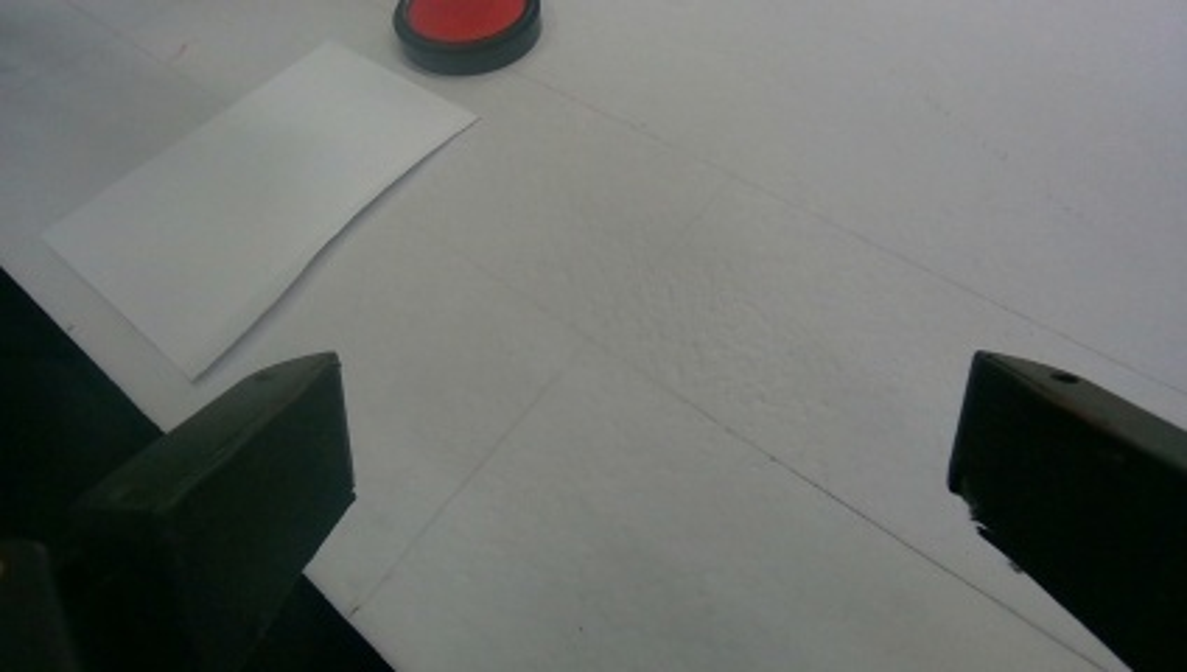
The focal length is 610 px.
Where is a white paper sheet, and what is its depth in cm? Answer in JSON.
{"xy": [191, 245], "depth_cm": 23.2}
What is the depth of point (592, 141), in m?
0.250
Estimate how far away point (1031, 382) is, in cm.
7.9
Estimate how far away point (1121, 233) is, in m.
0.214
